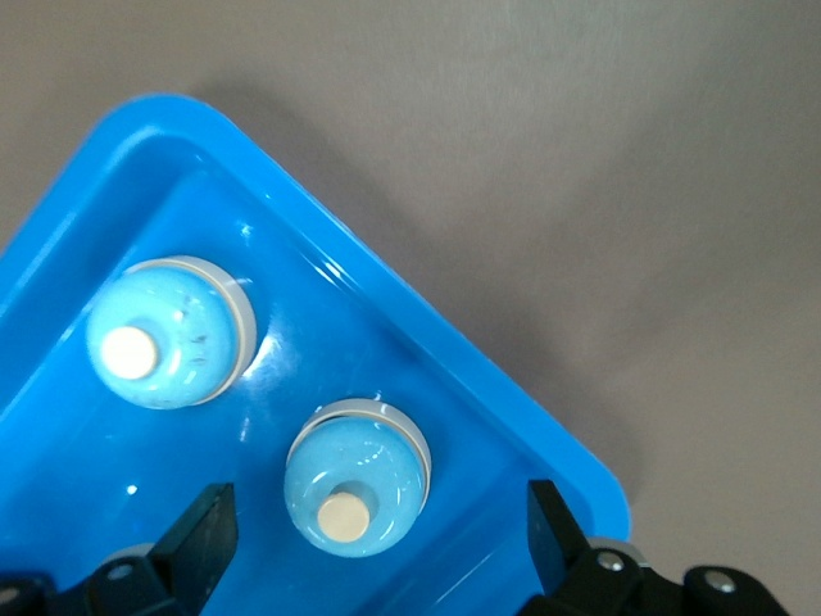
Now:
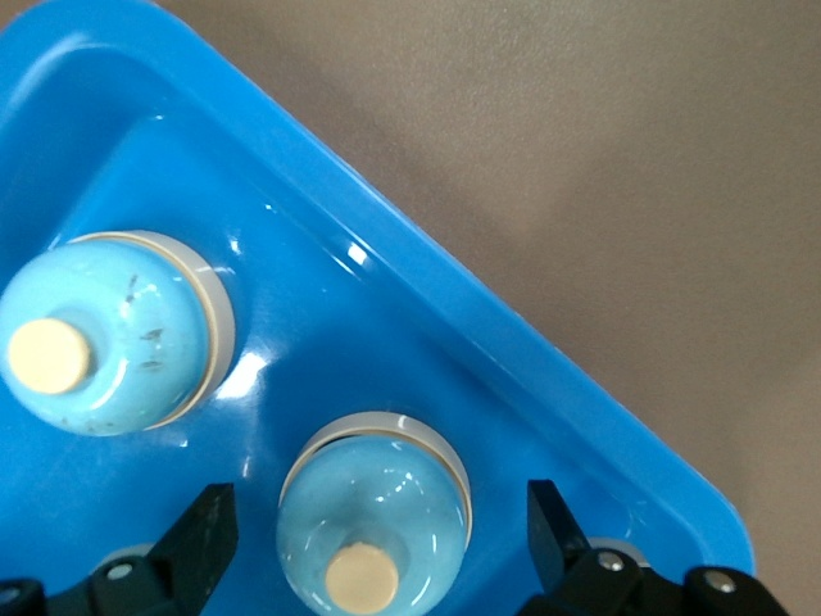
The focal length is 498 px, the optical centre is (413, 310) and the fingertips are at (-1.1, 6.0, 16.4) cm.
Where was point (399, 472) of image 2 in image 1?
[376, 445]
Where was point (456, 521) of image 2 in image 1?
[415, 482]
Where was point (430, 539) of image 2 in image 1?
[395, 493]
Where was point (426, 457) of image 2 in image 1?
[396, 435]
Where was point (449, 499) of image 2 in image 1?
[411, 466]
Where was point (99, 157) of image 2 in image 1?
[157, 202]
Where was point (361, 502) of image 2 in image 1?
[346, 465]
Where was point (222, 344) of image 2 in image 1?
[247, 343]
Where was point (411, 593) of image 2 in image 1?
[379, 530]
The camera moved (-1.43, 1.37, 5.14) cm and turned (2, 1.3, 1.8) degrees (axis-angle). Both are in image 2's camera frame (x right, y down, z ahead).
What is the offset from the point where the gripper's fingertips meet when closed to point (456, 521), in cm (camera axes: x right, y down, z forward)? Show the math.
In image 1: (415, 482)
Lens distortion: small
Corrected for the turn = (415, 482) rotated by (-2, -1.3, -1.8) degrees = (409, 502)
Parallax in x = 409 - 456 = -47 px
Pixels from centre = 409 - 413 = -4 px
Depth = (focal length * move right - pixels from centre * move ahead) / parallax = (498 * (-1.43) - (-4) * 5.14) / (-47) = (-712.14 - (-20.56)) / (-47) = -691.58 / (-47) = 14.7 cm
Right of the camera = (x - centre x) * depth / focal length = (456 - 413) * 14.7 / 498 = 1.3 cm
Down from the camera = (y - centre y) * depth / focal length = (521 - 310) * 14.7 / 498 = 6.2 cm
From the fingertips = (right, down, depth) - fingertips = (1.3, 6.2, 14.7) - (-1.1, 6.0, 16.4) = (2.4, 0.2, -1.7) cm
If I closed now, would that point be between the fingertips? maybe
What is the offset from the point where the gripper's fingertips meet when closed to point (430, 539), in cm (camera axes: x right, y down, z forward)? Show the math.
In image 1: (395, 493)
Lens distortion: small
Corrected for the turn = (395, 493) rotated by (-2, -1.3, -1.8) degrees = (389, 514)
Parallax in x = 389 - 430 = -41 px
Pixels from centre = 389 - 413 = -24 px
Depth = (focal length * move right - pixels from centre * move ahead) / parallax = (498 * (-1.43) - (-24) * 5.14) / (-41) = (-712.14 - (-123.36)) / (-41) = -588.78 / (-41) = 14.4 cm
Right of the camera = (x - centre x) * depth / focal length = (430 - 413) * 14.4 / 498 = 0.5 cm
Down from the camera = (y - centre y) * depth / focal length = (539 - 310) * 14.4 / 498 = 6.6 cm
From the fingertips = (right, down, depth) - fingertips = (0.5, 6.6, 14.4) - (-1.1, 6.0, 16.4) = (1.6, 0.6, -2.0) cm
If I closed now, would that point be between the fingertips? yes
